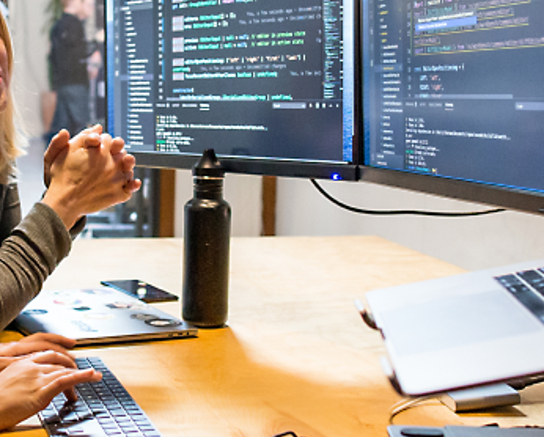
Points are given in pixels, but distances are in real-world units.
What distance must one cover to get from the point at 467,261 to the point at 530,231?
13.2 inches

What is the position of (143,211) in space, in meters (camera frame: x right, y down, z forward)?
(-0.53, -0.03, 3.76)

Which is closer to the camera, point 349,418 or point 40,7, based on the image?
point 349,418

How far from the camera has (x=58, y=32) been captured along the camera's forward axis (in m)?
3.58

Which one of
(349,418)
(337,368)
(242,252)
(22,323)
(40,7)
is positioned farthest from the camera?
(40,7)

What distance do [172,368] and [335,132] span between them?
1.39 ft

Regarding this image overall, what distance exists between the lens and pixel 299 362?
1157mm

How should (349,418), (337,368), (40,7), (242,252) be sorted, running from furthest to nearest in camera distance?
(40,7)
(242,252)
(337,368)
(349,418)

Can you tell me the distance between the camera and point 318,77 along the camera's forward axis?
1.32 metres

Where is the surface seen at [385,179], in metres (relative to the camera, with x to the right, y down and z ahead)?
(0.15, -0.05, 1.25)

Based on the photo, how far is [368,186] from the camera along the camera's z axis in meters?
2.95

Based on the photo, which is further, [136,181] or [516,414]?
[136,181]

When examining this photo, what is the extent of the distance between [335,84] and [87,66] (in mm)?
2519

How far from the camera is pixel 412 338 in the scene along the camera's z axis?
2.44ft

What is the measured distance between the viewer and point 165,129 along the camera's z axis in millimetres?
1516

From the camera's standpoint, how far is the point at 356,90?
1282mm

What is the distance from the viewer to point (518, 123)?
97 cm

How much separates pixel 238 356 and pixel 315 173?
312 millimetres

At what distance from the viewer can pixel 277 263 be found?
1.87 meters

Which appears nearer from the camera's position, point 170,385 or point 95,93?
point 170,385

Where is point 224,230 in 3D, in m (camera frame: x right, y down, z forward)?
(-0.07, 0.02, 1.30)

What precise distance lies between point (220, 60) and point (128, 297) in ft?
1.35

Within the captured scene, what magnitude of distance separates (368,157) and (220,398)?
440 millimetres
